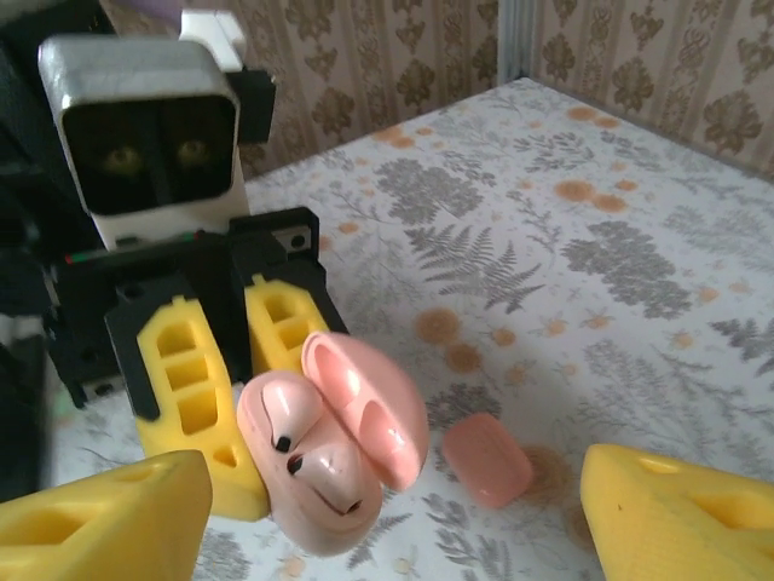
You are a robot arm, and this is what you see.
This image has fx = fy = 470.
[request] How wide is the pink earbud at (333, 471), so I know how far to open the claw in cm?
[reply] 1.6 centimeters.
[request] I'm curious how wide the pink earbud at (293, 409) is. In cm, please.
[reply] 1.3 centimeters.
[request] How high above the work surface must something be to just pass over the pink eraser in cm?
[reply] 2.0 centimeters.
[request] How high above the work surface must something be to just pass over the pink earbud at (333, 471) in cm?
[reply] 21.1 centimeters.
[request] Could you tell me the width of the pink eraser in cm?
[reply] 5.8 centimeters.
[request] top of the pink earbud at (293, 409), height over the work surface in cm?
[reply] 21.8 centimeters.
